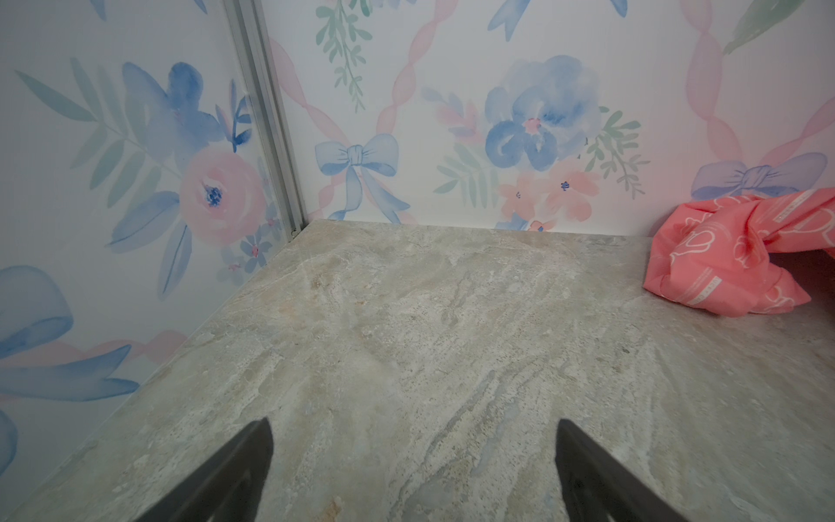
The distance from the fingertips to the cloth @ x=711, y=270 is 347 mm.
